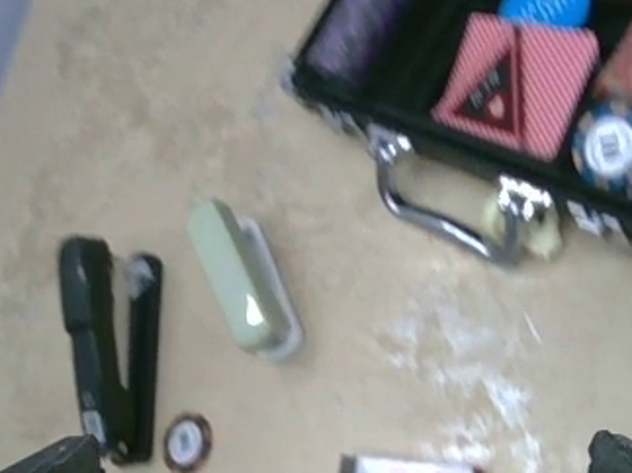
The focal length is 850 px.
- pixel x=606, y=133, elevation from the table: 2.8 centimeters
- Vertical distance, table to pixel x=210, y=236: 4.8 centimeters
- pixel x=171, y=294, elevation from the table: 0.0 centimeters
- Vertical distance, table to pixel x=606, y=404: 0.0 centimeters
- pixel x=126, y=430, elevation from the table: 2.1 centimeters
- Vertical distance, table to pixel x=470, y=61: 2.1 centimeters
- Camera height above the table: 39.6 centimeters
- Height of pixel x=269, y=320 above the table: 3.5 centimeters
